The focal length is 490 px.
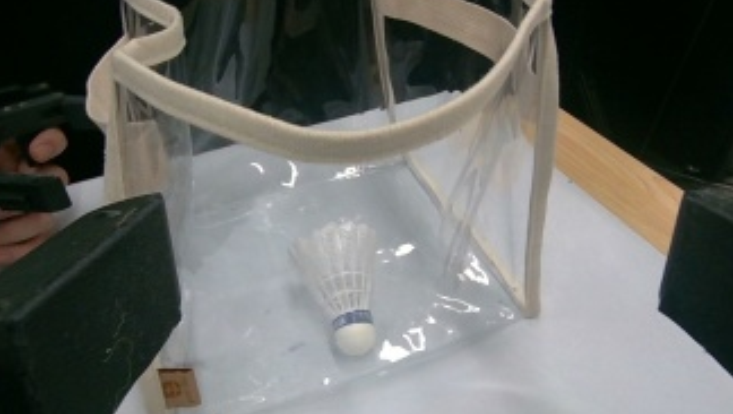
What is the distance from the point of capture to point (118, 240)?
0.073 m

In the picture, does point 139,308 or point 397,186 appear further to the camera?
point 397,186

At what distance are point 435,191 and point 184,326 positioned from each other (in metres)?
0.228

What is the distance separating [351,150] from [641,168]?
437mm

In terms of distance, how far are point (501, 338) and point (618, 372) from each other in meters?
0.072

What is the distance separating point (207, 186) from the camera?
1.482ft

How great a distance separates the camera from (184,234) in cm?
41.5

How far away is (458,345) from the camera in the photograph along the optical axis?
1.028ft

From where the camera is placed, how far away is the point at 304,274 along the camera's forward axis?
367mm

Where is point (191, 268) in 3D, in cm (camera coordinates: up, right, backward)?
(-4.8, -13.7, -38.7)

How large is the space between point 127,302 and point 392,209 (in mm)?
353

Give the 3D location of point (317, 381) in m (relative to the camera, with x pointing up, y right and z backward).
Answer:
(-0.107, -0.030, -0.300)

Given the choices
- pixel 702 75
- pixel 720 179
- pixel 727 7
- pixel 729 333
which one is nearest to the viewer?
pixel 729 333

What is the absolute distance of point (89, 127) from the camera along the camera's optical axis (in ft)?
1.250

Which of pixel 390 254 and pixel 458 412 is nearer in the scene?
pixel 458 412

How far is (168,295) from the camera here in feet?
0.281

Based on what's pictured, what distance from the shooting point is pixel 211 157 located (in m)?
0.468

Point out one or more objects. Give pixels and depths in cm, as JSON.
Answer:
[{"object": "shuttlecock", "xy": [342, 281], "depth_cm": 32.2}]
